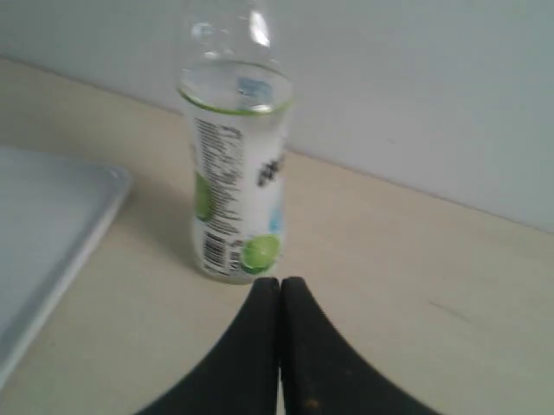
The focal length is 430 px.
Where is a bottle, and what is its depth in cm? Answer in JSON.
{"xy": [235, 174], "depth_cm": 25.7}
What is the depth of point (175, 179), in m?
0.419
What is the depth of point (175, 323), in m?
0.289
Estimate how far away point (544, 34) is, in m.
0.323
